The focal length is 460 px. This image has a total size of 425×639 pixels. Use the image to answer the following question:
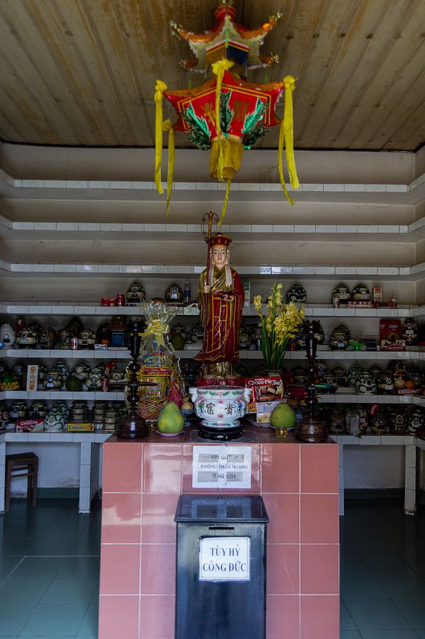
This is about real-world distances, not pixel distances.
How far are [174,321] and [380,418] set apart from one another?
1922 mm

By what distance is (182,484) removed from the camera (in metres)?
2.04

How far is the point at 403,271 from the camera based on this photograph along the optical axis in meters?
3.86

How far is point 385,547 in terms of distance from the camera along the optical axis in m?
3.13

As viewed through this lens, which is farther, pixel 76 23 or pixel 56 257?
pixel 56 257

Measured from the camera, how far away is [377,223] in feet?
13.8

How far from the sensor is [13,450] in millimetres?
4094

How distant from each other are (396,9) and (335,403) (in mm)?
2901

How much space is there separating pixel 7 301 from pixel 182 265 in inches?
62.6

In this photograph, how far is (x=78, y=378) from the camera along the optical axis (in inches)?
154

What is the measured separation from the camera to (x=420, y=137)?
3893 mm

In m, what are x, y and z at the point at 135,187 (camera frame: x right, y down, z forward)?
(-0.62, -1.07, 3.75)

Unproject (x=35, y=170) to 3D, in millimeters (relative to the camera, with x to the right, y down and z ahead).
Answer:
(-1597, -1344, 4164)

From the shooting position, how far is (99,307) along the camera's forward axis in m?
3.84

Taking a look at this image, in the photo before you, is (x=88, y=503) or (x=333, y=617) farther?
(x=88, y=503)

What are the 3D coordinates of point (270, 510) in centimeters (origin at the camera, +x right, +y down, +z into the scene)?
(25, 84, 202)

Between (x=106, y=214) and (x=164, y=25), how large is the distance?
6.19ft

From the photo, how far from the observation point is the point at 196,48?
7.82 ft

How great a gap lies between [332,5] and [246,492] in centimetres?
250

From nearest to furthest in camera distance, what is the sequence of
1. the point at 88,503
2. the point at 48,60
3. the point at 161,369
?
the point at 161,369 < the point at 48,60 < the point at 88,503

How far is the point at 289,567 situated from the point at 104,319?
2.75 metres

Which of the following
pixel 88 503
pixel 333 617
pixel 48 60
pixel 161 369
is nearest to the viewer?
pixel 333 617
